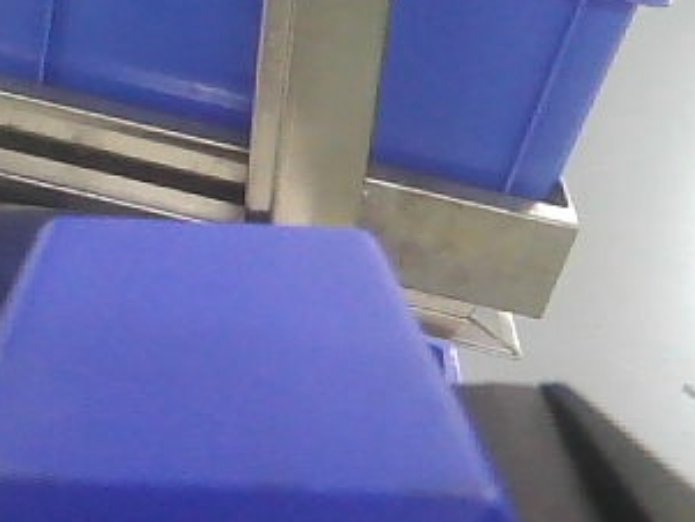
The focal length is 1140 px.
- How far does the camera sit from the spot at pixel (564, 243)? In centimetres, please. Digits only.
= 69.8
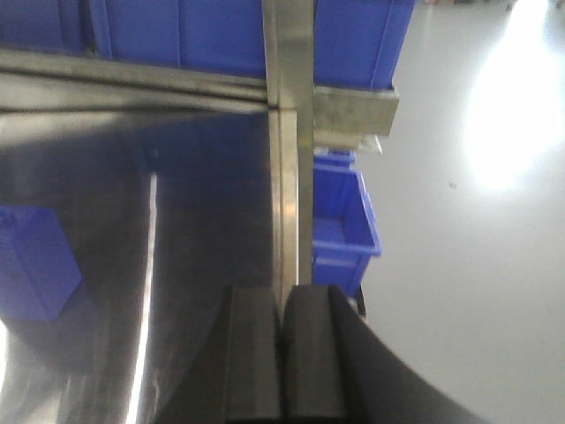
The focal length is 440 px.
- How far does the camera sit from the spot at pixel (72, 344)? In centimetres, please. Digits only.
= 30.0
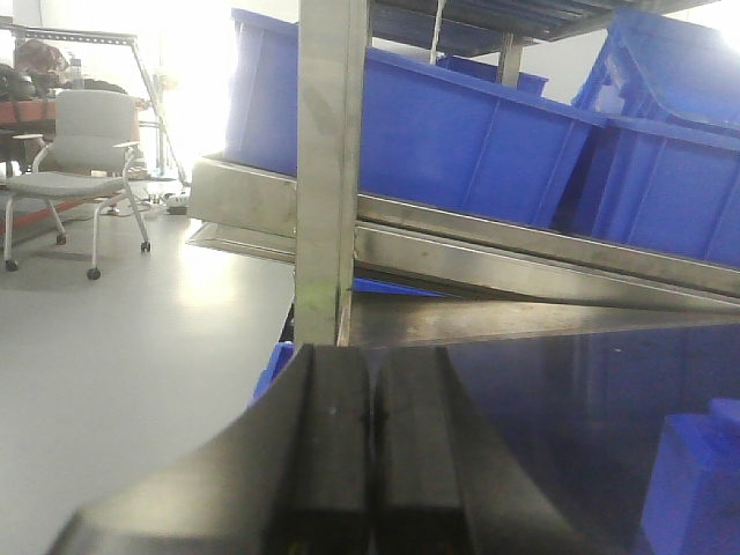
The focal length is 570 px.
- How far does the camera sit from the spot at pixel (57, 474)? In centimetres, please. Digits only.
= 138.4
